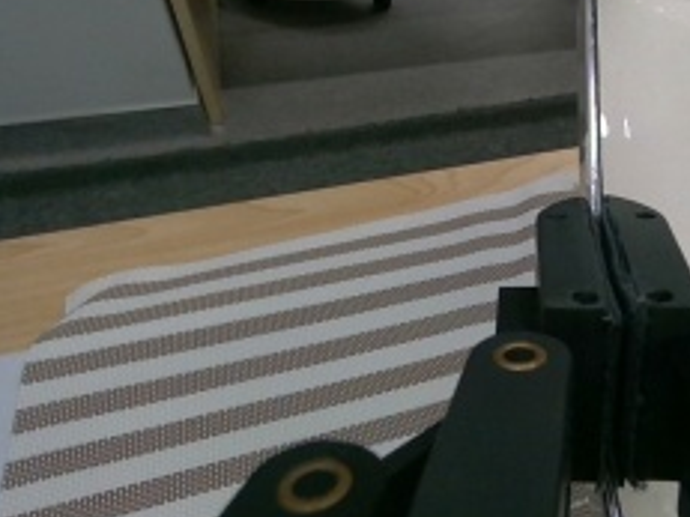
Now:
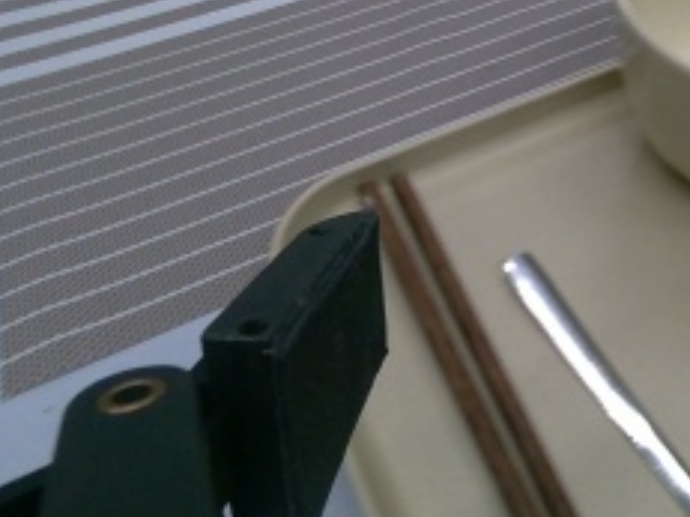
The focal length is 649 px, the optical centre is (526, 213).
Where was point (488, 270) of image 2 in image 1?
out of view
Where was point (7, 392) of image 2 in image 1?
out of view
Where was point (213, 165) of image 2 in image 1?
out of view
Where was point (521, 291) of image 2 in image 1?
out of view
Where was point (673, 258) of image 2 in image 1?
out of view
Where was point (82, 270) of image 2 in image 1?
out of view
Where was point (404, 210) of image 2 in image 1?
out of view
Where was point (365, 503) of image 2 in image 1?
out of view
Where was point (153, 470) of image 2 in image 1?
on the gripper
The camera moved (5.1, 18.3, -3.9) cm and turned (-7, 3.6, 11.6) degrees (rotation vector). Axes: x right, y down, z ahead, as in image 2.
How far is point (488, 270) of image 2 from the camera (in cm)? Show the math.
In image 1: out of view, so can't triangulate
Estimated depth: about 20.1 cm
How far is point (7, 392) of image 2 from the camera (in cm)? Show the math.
In image 1: out of view, so can't triangulate
Estimated depth: about 17.7 cm
